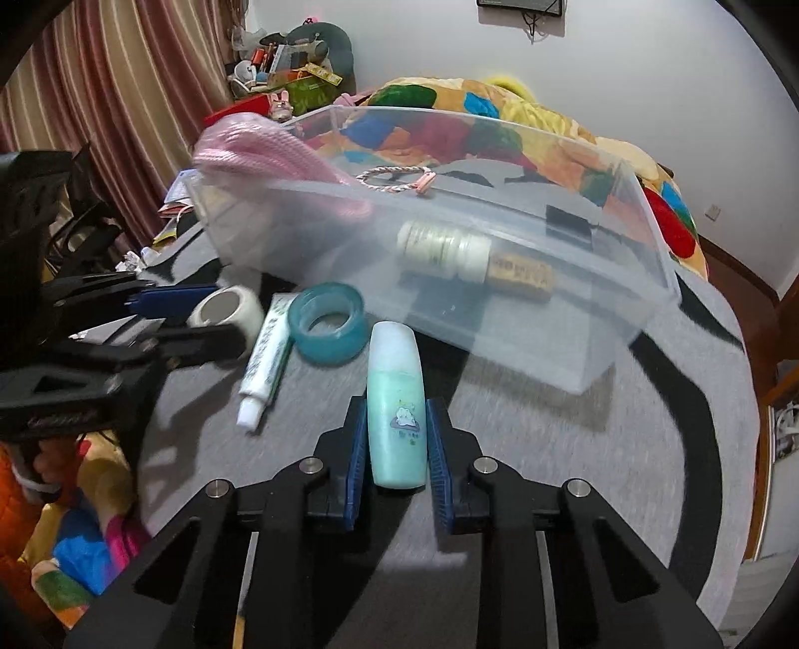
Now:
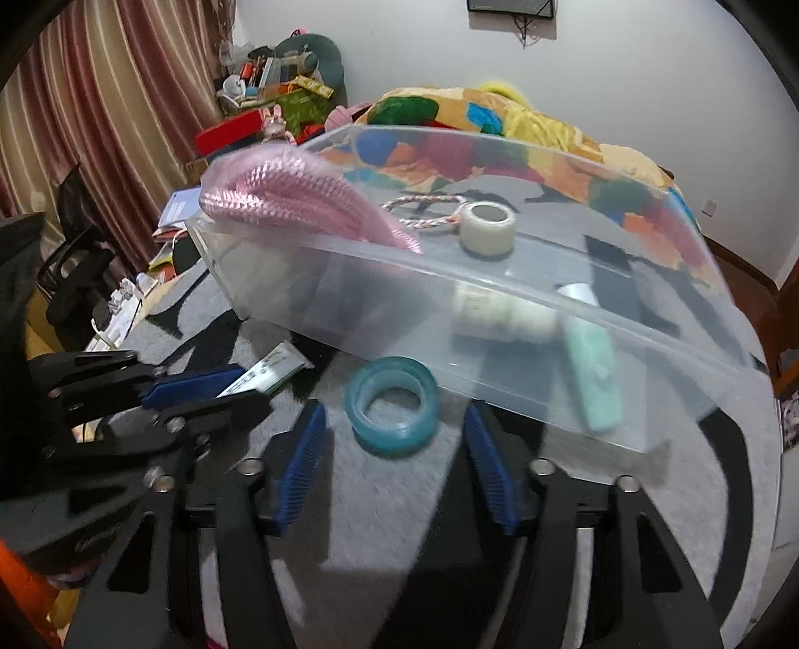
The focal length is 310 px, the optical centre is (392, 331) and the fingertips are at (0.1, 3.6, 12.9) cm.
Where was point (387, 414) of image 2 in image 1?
[323, 331]
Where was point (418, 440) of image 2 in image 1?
[344, 350]
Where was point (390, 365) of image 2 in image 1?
[329, 289]
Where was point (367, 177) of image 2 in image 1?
[361, 159]
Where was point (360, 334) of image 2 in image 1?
[319, 271]
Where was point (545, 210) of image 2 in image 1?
[521, 188]
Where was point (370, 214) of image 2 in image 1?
[316, 165]
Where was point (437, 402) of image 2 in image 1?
[363, 320]
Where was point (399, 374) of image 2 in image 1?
[337, 297]
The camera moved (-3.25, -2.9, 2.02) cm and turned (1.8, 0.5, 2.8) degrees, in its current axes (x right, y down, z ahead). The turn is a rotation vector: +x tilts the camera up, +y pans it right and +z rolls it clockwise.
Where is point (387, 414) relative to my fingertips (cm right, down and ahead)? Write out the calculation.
Same point in image 1: (323, 331)
Lens distortion: small
Corrected for the turn = (323, 331) rotated by (-1.8, -0.5, -2.8) degrees = (320, 344)
Disparity in y = 344 - 414 = -70 px
Pixels from centre = 344 - 331 = 13 px
Depth = (focal length × move down - pixels from centre × move ahead) / disparity = (310 × (-2.9) - 13 × 2.02) / (-70) = (-899 - 26.26) / (-70) = -925.26 / (-70) = 13.2 cm
Right of the camera = (x - centre x) × depth / focal length = (387 - 392) × 13.2 / 310 = -0.2 cm
Down from the camera = (y - centre y) × depth / focal length = (414 - 331) × 13.2 / 310 = 3.5 cm
Offset = (right, down, depth) - fingertips = (-0.2, 3.5, 13.2) - (0.1, 3.6, 12.9) = (-0.3, -0.1, 0.3) cm
Would the fingertips close on that exact spot? yes
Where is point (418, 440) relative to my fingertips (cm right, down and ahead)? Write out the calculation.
Same point in image 1: (344, 350)
Lens distortion: small
Corrected for the turn = (344, 350) rotated by (-1.8, -0.5, -2.8) degrees = (342, 362)
Disparity in y = 362 - 440 = -78 px
Pixels from centre = 362 - 331 = 31 px
Depth = (focal length × move down - pixels from centre × move ahead) / disparity = (310 × (-2.9) - 31 × 2.02) / (-78) = (-899 - 62.62) / (-78) = -961.62 / (-78) = 12.3 cm
Right of the camera ≈ 1.1 cm
Down from the camera ≈ 4.5 cm
Offset = (right, down, depth) - fingertips = (1.1, 4.5, 12.3) - (0.1, 3.6, 12.9) = (1.0, 0.9, -0.6) cm
Would the fingertips close on that exact spot? yes
